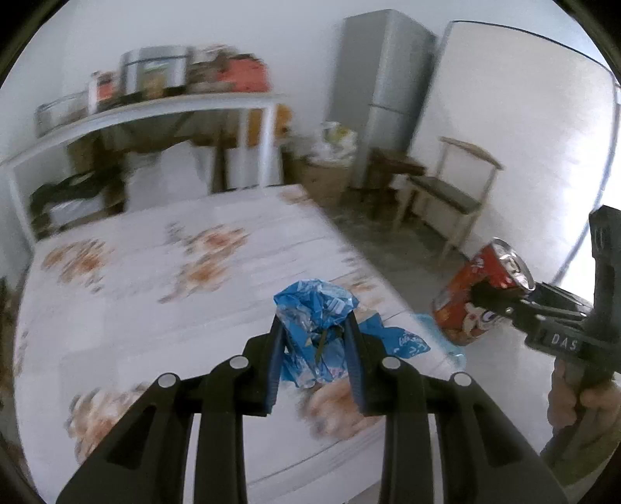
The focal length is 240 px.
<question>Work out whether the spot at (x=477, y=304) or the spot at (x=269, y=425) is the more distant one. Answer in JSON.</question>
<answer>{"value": "spot at (x=269, y=425)"}</answer>
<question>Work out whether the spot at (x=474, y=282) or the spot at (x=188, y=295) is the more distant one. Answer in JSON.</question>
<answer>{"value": "spot at (x=188, y=295)"}</answer>
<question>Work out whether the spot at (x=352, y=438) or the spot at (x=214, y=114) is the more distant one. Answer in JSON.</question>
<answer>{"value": "spot at (x=214, y=114)"}</answer>
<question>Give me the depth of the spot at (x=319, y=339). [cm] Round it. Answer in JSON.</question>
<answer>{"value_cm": 10}</answer>
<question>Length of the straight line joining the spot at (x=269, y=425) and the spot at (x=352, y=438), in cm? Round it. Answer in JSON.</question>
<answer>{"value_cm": 8}</answer>
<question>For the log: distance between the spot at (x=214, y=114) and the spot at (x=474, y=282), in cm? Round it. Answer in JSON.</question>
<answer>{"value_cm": 167}</answer>
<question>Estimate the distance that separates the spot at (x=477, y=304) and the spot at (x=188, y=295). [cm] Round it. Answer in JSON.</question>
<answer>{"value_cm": 33}</answer>
